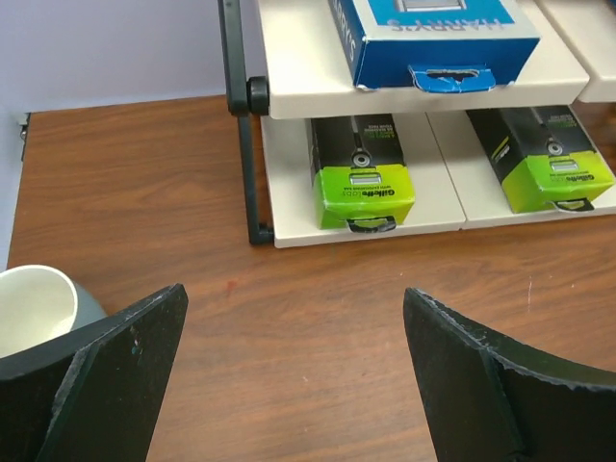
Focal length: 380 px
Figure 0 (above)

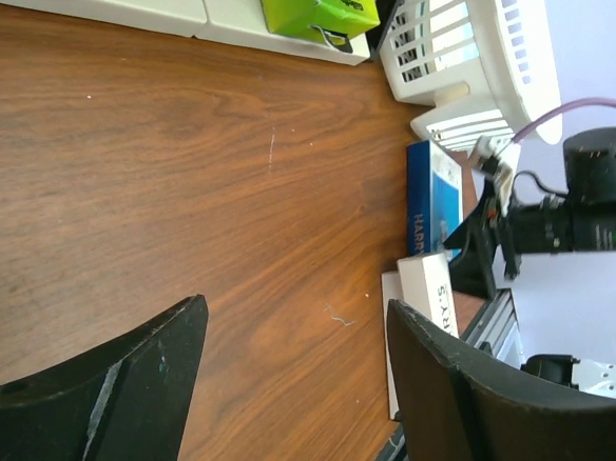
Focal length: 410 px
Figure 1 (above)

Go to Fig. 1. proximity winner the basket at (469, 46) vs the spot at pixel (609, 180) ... spot at pixel (609, 180)
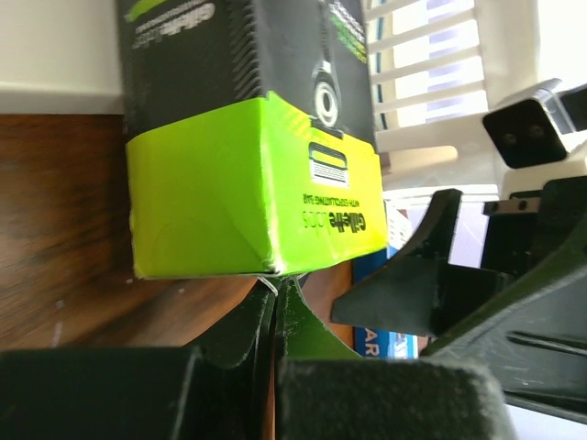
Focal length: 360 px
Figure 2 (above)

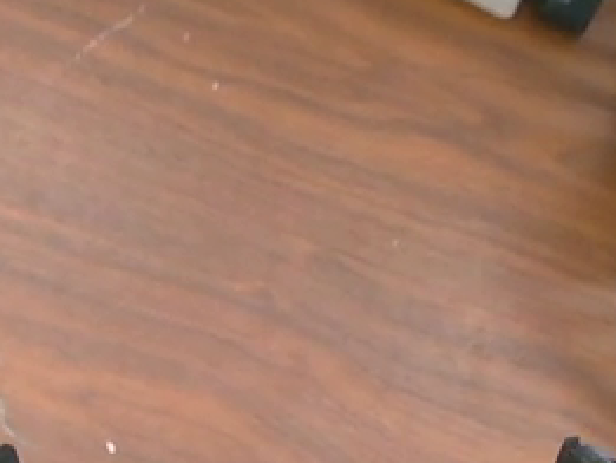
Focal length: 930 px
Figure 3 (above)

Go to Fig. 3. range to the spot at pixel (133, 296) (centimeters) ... 43.0
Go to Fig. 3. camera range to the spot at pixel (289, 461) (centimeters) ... 41.5
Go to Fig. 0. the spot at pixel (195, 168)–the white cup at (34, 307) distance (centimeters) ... 23.5
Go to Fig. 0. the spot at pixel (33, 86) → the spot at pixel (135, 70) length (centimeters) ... 12.9
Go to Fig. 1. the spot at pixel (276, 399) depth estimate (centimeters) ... 33.6
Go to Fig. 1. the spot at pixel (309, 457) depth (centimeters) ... 35.5
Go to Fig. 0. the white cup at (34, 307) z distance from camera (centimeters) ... 31.9
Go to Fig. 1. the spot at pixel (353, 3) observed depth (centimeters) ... 35.8
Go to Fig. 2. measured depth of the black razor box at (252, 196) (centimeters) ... 9.0
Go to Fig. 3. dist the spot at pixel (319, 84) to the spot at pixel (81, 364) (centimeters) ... 17.2
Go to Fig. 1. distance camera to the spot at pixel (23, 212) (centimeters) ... 22.1
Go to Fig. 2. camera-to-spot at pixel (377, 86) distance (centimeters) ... 27.8
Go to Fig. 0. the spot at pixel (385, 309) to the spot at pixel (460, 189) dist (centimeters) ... 18.0
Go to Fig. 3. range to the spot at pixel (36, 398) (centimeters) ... 42.2
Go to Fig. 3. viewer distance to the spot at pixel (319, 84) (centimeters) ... 44.8
